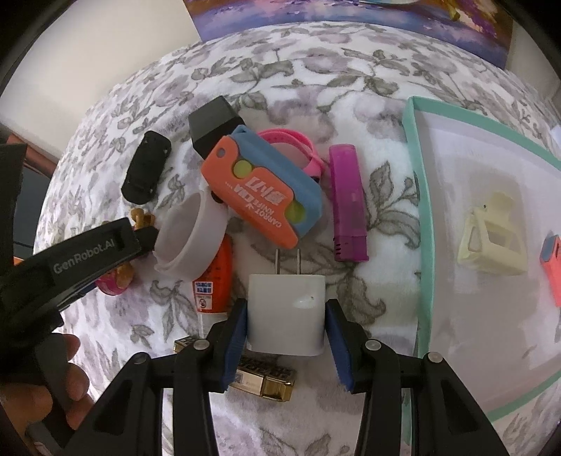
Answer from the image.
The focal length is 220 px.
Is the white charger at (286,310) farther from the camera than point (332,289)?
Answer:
No
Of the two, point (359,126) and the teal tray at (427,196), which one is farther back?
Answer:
Point (359,126)
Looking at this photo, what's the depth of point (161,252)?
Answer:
12.2 centimetres
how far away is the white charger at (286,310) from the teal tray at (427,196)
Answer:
9.7 centimetres
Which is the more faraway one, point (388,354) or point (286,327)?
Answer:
Point (286,327)
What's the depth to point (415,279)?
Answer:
11.7 centimetres
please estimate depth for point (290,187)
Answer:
10.9 centimetres
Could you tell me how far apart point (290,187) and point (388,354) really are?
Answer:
9.1 centimetres
